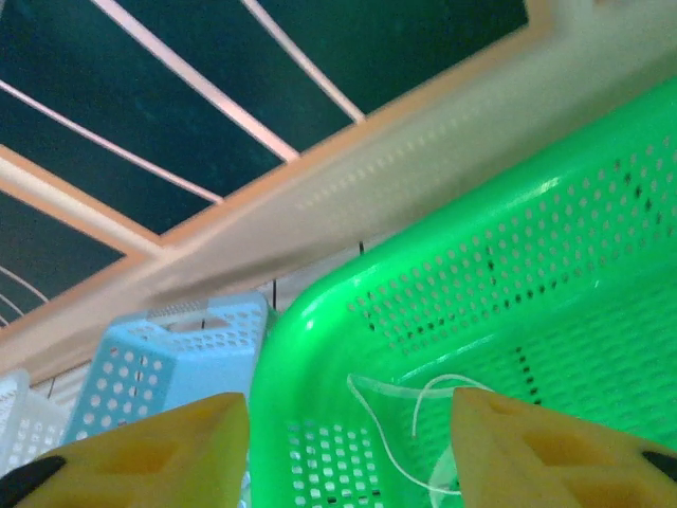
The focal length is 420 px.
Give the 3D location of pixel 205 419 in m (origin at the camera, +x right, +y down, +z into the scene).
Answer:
(-0.024, 0.030, 0.077)

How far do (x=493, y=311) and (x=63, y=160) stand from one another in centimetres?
29.9

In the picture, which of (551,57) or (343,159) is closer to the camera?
(551,57)

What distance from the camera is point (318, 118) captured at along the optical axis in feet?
0.88

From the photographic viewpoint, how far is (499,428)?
0.07 m

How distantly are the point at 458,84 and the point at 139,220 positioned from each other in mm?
258

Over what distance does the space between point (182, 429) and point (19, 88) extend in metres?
0.26

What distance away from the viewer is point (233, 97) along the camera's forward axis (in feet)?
0.83

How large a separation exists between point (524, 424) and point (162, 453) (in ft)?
0.20

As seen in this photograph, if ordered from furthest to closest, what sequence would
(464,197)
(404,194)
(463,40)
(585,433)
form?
(404,194) → (463,40) → (464,197) → (585,433)

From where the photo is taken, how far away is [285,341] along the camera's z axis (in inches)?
9.50

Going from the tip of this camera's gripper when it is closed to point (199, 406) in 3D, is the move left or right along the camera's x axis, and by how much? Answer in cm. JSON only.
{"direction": "left", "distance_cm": 2.9}

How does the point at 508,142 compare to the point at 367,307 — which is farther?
the point at 508,142

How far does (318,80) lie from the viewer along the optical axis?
0.810 ft

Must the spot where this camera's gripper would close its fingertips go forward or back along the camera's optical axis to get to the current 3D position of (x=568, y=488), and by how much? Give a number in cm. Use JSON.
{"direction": "back", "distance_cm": 3.7}

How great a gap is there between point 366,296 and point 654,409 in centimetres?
15.5

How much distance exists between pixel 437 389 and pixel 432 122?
0.17m

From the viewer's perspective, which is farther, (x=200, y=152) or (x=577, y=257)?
(x=200, y=152)

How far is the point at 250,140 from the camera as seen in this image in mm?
278

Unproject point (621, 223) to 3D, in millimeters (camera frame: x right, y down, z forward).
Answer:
(149, -18, 218)

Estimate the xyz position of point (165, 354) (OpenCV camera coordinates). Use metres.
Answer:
(-0.174, 0.097, 0.420)

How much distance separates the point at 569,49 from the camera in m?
0.24

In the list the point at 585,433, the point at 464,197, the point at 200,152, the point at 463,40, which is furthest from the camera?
the point at 200,152

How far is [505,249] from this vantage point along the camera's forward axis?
22.3 centimetres

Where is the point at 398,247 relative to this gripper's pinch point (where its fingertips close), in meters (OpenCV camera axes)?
(0.030, -0.040, 0.129)

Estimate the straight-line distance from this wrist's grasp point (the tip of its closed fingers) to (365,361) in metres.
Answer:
0.17

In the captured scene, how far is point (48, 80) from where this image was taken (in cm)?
23.5
